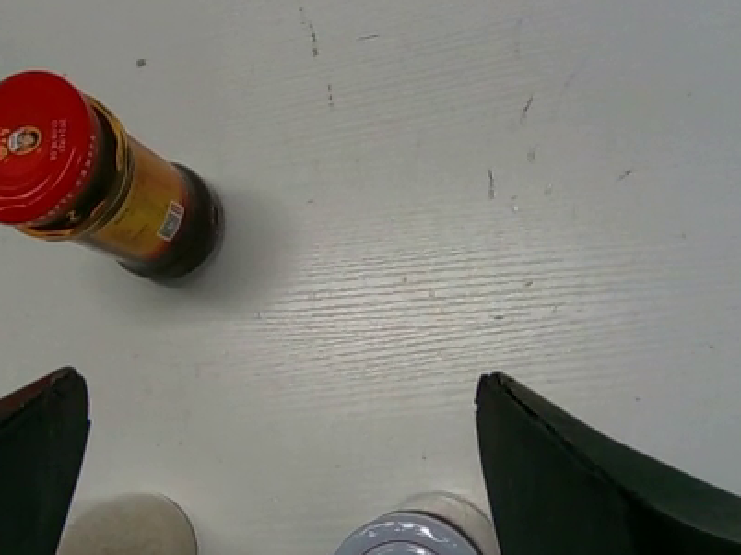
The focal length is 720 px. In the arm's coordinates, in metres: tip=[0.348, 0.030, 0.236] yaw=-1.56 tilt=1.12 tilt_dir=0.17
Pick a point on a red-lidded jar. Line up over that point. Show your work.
Red-lidded jar: at (50, 166)
Where the gripper would land: (438, 428)
Error right in the image ≈ -0.130 m
Error up in the image ≈ 0.097 m
Image right, in the arm's axes = (cos(yaw), sin(yaw)) = (cos(-1.56), sin(-1.56)) = (0.011, -1.000)
Image up, in the arm's axes = (-sin(yaw), cos(yaw)) = (1.000, 0.011)
Move = error right × image right + error up × image up = -0.130 × (0.011, -1.000) + 0.097 × (1.000, 0.011) = (0.096, 0.131) m
Goal = tip + move = (0.348, 0.030) + (0.096, 0.131) = (0.444, 0.161) m
Distance to move = √(0.096² + 0.131²) = 0.162 m
Lined up to begin with (within 0.02 m)? 0.162 ≥ 0.02, so no
